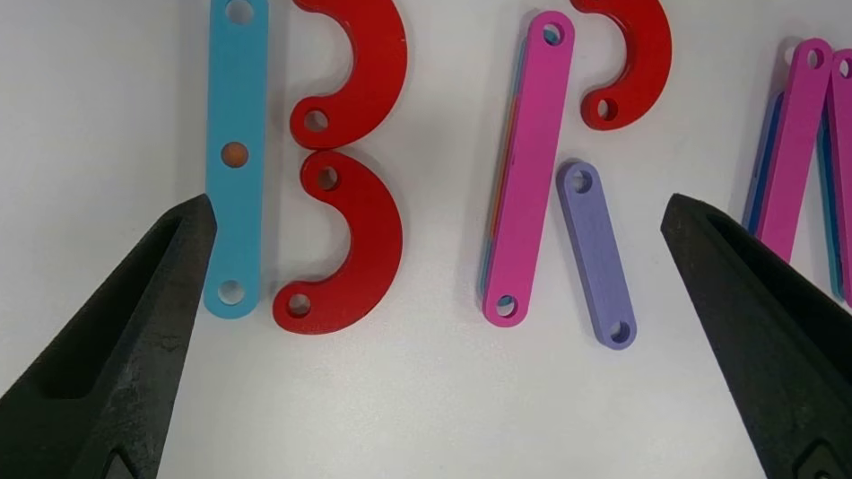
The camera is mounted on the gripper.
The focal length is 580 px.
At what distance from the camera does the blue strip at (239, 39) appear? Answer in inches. 8.0 in
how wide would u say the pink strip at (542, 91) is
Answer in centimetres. 2.0 cm
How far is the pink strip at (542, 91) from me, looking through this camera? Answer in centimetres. 23.6 cm
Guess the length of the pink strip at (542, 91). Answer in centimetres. 13.1 cm
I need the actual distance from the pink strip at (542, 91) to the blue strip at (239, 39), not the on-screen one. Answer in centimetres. 12.0 cm
